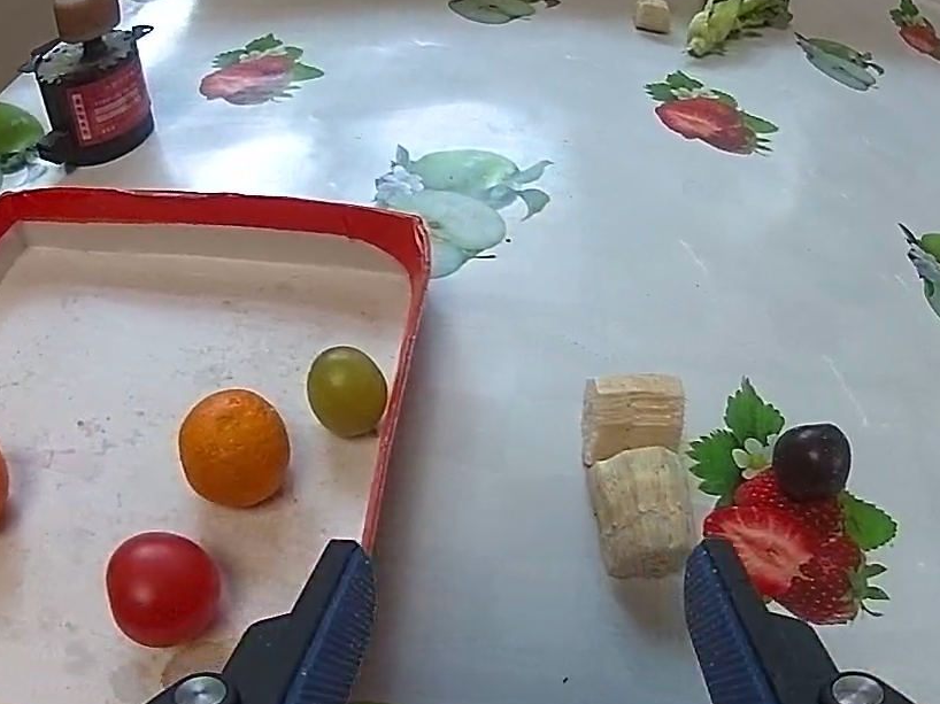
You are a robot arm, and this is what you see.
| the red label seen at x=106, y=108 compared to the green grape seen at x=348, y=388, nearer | The green grape |
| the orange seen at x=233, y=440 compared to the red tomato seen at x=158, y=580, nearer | The red tomato |
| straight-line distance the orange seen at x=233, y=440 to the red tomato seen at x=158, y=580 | 4.6 cm |
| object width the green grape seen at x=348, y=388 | 2.5 cm |
